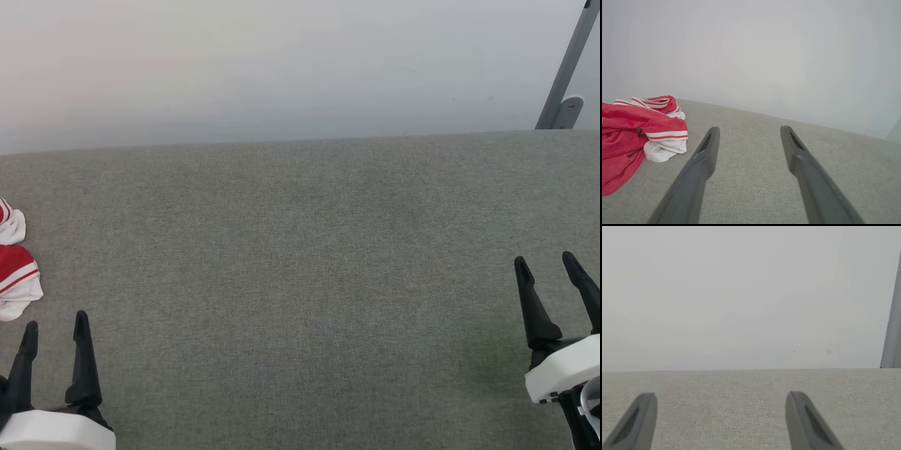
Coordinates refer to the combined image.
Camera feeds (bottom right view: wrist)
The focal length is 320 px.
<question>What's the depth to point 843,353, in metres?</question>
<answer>Around 0.646 m.</answer>
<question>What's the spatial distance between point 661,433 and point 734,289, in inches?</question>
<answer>About 12.8 in, straight-line.</answer>
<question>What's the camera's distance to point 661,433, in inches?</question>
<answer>13.1 in, roughly.</answer>
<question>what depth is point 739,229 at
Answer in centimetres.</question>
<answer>Roughly 54.6 cm from the viewpoint.</answer>
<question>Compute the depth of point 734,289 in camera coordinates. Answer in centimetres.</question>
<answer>The depth is 58.8 cm.</answer>
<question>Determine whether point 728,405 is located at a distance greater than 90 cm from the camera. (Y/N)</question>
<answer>N</answer>
